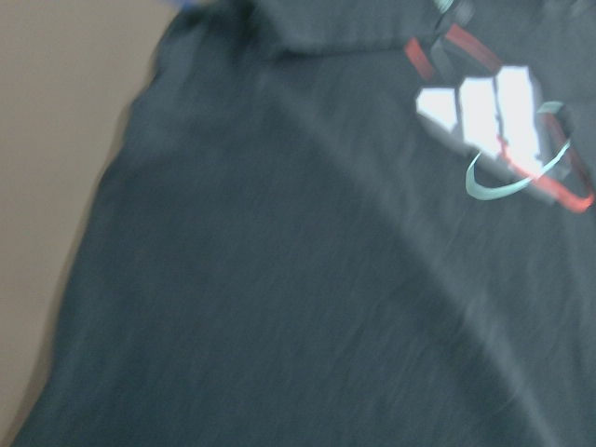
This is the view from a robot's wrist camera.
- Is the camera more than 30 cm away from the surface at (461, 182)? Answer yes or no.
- yes
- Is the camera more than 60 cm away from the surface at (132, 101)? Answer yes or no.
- no
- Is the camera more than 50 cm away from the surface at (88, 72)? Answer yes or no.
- no
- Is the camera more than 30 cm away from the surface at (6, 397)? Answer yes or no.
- no
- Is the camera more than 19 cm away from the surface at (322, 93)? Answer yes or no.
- yes
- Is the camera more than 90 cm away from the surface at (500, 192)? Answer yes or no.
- no
